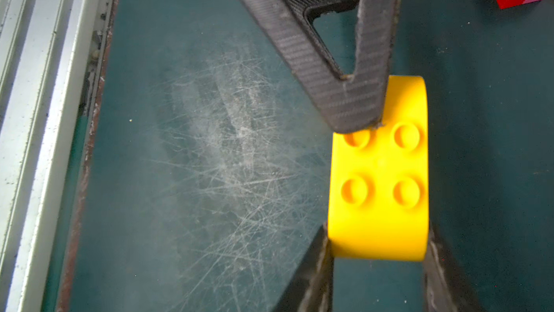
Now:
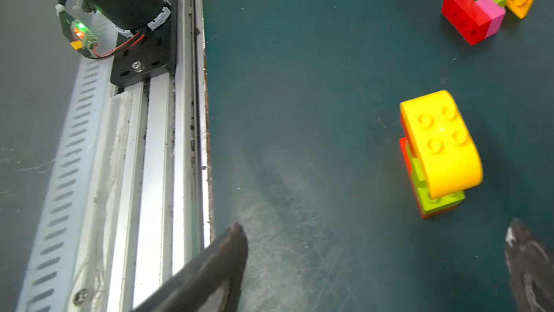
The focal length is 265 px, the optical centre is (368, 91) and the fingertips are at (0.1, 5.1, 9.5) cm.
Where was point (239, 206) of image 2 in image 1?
[127, 145]
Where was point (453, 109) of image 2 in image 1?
[417, 130]
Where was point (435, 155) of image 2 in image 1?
[354, 211]
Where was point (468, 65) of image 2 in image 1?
[485, 35]
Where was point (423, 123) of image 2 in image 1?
[356, 145]
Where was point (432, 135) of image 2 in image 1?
[360, 168]
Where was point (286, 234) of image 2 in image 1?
[175, 198]
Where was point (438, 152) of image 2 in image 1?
[360, 206]
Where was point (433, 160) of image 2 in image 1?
[347, 222]
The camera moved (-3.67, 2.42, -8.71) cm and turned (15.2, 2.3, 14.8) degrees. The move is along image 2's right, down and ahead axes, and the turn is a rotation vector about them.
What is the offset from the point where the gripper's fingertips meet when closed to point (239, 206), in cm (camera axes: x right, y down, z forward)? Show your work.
Match in image 1: (127, 145)
Lens distortion: small
Without the rotation = (127, 145) rotated by (-15.2, -2.3, -14.8) degrees = (108, 304)
Shift in x = 108 - 239 = -131 px
Pixels from centre = 108 - 368 = -260 px
Depth = (focal length * move right - pixels from centre * move ahead) / shift = (265 * (-3.67) - (-260) * (-8.71)) / (-131) = (-972.55 - 2264.6) / (-131) = -3237.15 / (-131) = 24.7 cm
Right of the camera ≈ -12.1 cm
Down from the camera ≈ 10.1 cm
Offset = (right, down, depth) - fingertips = (-12.1, 10.1, 24.7) - (0.1, 5.1, 9.5) = (-12.2, 5.0, 15.2) cm
Is that point where the fingertips would close? no
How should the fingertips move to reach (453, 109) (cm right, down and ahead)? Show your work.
Match in image 1: (417, 130)
Lens distortion: small
Without the rotation = (417, 130) rotated by (-15.2, -2.3, -14.8) degrees = (428, 191)
Shift in y = 191 - 109 = 82 px
Pixels from centre = 191 - 91 = 100 px
Depth = (focal length * move down - pixels from centre * move ahead) / shift = (265 * 2.42 - 100 * (-8.71)) / 82 = (641.3 - (-871)) / 82 = 1512.3 / 82 = 18.4 cm
Right of the camera = (x - centre x) * depth / focal length = (453 - 368) * 18.4 / 265 = 5.9 cm
Down from the camera = (y - centre y) * depth / focal length = (109 - 91) * 18.4 / 265 = 1.2 cm
Offset = (right, down, depth) - fingertips = (5.9, 1.2, 18.4) - (0.1, 5.1, 9.5) = (5.8, -3.9, 8.9) cm
Is that point where the fingertips would close? no
